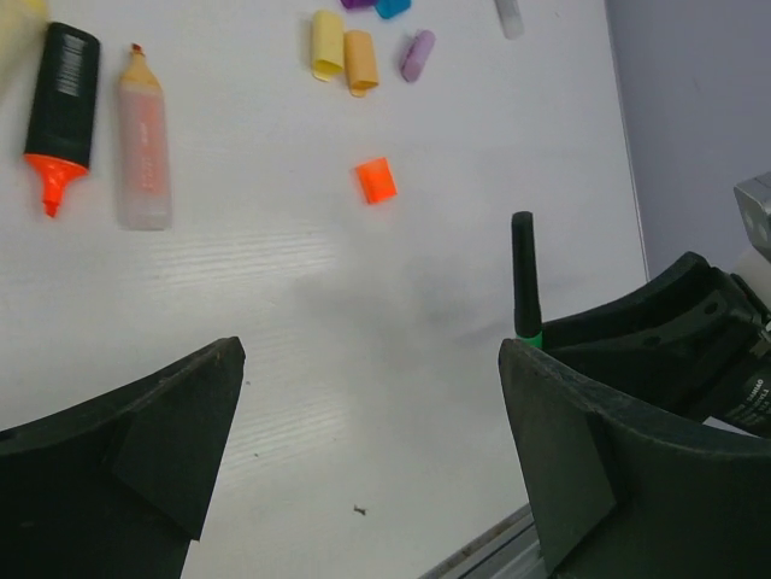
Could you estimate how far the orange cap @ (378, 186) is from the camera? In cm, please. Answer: The depth is 35.7 centimeters.
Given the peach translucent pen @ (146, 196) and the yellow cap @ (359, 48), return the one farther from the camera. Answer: The yellow cap.
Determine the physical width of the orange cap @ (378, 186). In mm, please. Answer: Close to 24 millimeters.
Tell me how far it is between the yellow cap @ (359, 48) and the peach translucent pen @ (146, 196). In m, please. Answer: Straight line: 0.196 meters.
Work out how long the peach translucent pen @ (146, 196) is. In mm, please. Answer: I'd guess 99 millimeters.
